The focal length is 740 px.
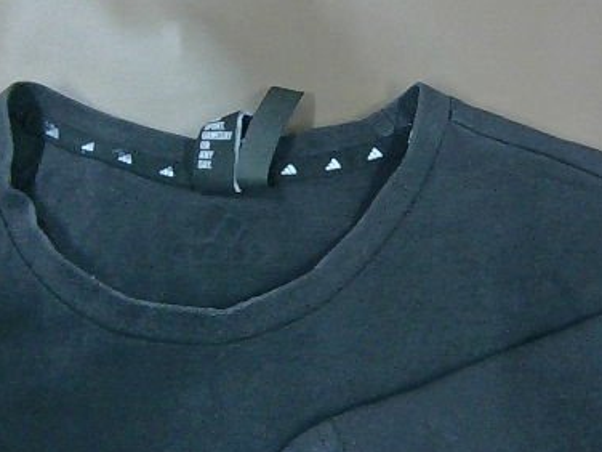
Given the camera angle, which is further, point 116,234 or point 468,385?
point 116,234

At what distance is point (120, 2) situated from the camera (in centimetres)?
37.9

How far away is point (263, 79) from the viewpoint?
0.36 metres

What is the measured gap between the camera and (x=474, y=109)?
326 mm

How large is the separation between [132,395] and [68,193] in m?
0.10

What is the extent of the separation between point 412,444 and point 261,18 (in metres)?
0.21

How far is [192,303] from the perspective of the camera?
1.068ft

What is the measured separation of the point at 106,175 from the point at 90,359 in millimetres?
84

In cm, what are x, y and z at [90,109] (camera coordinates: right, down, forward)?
(-10.0, -5.6, 35.6)

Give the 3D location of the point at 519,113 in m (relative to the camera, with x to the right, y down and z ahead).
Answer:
(0.101, -0.052, 0.337)

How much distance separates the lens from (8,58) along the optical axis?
38.1 centimetres

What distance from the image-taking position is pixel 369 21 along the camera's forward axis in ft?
1.18

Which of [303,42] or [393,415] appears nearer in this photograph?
[393,415]

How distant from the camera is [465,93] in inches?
13.52

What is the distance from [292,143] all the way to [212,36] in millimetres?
79

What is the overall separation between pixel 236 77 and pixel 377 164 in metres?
0.09

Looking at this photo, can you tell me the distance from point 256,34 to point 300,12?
24 mm

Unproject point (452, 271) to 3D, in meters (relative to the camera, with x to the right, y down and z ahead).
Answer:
(0.064, 0.019, 0.310)

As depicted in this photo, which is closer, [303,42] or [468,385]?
[468,385]

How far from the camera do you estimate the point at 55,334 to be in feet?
1.07

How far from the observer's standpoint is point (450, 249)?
1.026 ft
